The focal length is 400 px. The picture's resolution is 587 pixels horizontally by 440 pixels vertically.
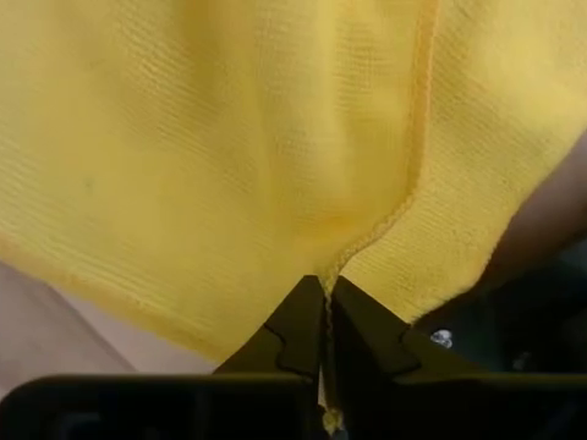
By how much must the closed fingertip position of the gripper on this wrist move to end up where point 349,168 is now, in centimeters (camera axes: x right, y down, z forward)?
(0.9, -3.7, 2.5)

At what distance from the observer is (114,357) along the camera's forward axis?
0.495ft

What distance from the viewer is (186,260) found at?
0.450 feet

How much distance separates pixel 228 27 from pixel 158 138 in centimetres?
4.0

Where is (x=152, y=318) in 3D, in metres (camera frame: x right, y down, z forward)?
(-0.049, 0.034, 0.136)

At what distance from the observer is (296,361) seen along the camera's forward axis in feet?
0.201

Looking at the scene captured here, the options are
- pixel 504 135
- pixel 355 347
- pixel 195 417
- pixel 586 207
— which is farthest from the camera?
pixel 586 207

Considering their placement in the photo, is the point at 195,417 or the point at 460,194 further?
the point at 460,194

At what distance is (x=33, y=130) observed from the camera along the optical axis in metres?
0.118

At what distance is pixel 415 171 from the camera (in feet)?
0.455

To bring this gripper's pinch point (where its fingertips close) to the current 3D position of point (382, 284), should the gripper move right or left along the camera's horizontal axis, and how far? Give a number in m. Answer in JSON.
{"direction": "right", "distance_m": 0.022}

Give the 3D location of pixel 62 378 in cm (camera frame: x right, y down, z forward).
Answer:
(-2.1, 1.4, 3.5)

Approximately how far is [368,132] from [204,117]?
54 millimetres

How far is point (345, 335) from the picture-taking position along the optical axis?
83 mm

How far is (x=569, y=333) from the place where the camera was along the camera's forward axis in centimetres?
14.0

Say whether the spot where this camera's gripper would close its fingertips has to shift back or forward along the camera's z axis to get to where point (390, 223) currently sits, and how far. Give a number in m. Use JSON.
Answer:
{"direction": "forward", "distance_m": 0.030}

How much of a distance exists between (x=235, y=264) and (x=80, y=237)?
5.1 cm

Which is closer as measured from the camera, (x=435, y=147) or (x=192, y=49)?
(x=192, y=49)

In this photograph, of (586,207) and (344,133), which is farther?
(586,207)

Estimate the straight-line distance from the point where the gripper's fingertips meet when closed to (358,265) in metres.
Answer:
0.032

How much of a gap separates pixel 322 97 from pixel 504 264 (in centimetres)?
10.5

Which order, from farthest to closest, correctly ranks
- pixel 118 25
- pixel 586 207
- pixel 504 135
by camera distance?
1. pixel 586 207
2. pixel 504 135
3. pixel 118 25

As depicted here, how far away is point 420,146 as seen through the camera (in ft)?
0.448

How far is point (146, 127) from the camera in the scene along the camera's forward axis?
0.410ft

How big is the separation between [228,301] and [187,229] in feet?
0.095

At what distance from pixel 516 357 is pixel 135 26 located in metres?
0.174

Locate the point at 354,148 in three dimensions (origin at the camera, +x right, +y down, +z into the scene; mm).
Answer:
(20, -24, 133)
